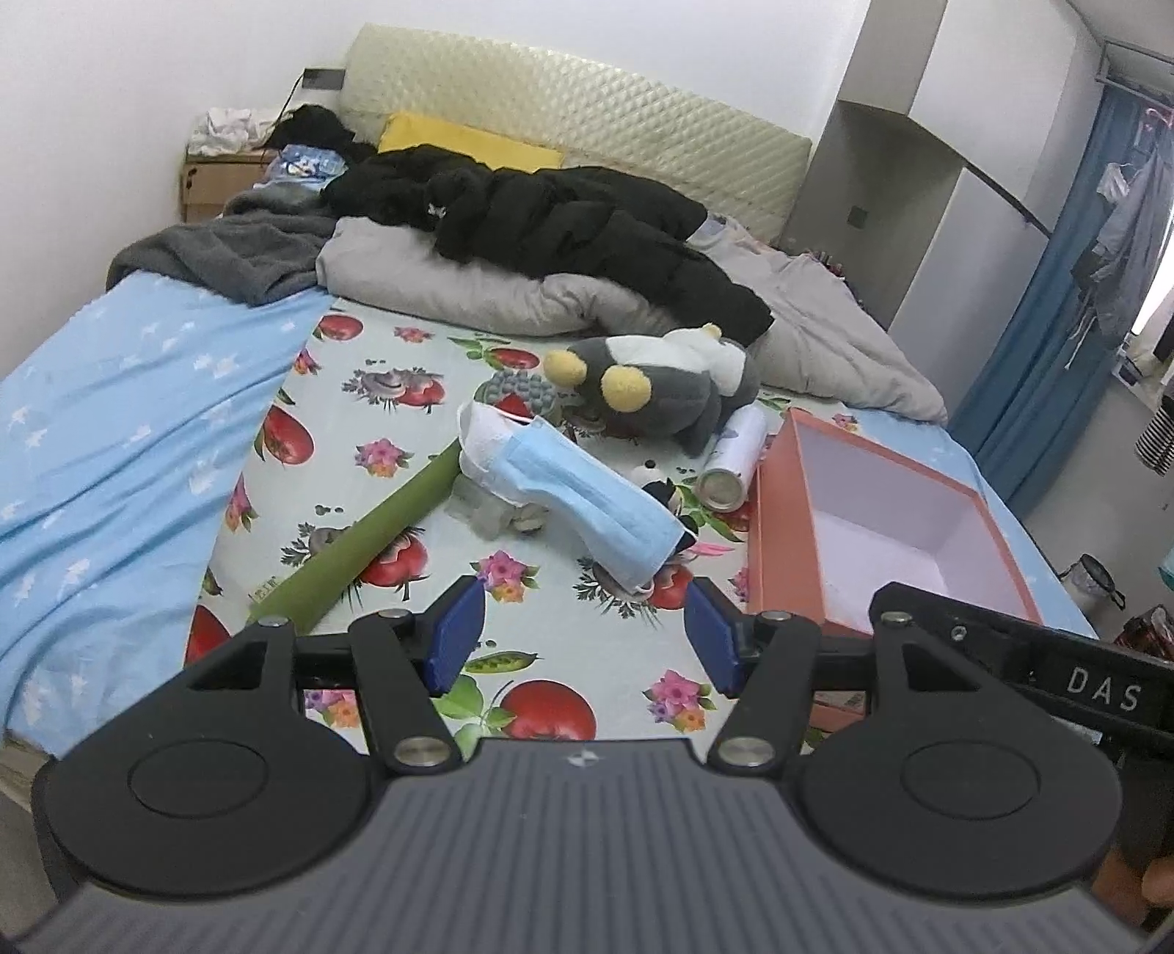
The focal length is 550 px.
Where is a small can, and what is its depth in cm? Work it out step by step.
Position in the image: (723, 485)
Edges: (714, 446), (756, 467)
Apparent span = sqrt((756 - 714)^2 + (467 - 446)^2) = 47 px
Real span ≈ 5.6 cm
Depth = focal length * real span / apparent span = 550 * 5.6 / 47 = 65.5 cm
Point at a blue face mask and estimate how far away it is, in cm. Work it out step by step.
Position in the image: (629, 534)
Edges: (460, 415), (664, 561)
Apparent span = sqrt((664 - 460)^2 + (561 - 415)^2) = 251 px
Real span ≈ 23.4 cm
Depth = focal length * real span / apparent span = 550 * 23.4 / 251 = 51.3 cm
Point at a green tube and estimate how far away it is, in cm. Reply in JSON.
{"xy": [303, 597], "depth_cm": 35.0}
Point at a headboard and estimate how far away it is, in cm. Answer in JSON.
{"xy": [601, 114], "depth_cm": 175.5}
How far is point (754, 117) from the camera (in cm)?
179.2
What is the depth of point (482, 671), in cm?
37.7
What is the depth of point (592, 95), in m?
1.71
